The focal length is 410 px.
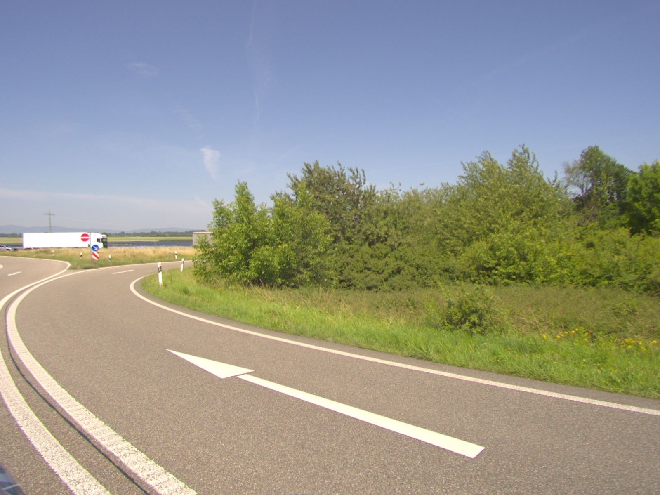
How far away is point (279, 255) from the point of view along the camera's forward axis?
16533 mm

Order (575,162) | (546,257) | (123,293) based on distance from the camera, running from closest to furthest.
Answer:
(123,293), (546,257), (575,162)

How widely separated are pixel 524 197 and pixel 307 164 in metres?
14.5

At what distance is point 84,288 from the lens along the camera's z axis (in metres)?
17.8

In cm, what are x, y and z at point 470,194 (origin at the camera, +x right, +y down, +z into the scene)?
(1033, -380, 3120)

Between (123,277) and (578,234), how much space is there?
97.4ft

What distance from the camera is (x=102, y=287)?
18.1 meters

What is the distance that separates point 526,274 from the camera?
21.4 metres

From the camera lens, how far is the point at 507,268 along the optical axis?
21.7 m

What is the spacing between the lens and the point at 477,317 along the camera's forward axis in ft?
24.3

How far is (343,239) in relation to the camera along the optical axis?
2712 centimetres

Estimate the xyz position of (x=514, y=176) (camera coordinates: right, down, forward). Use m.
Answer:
(12.24, -4.61, 28.25)

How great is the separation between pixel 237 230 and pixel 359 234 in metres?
12.1

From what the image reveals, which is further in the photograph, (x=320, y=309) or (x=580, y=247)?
(x=580, y=247)

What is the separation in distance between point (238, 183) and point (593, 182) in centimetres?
6098

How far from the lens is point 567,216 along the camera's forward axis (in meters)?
28.8

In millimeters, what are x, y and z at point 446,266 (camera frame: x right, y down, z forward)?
(6554, 1029, 23826)

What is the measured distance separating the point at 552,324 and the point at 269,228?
11.7 metres

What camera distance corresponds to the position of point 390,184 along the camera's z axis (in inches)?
1090

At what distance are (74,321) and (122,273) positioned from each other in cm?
2312

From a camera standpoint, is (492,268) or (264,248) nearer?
(264,248)

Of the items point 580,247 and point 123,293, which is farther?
point 580,247

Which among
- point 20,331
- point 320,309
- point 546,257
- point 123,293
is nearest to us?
point 20,331
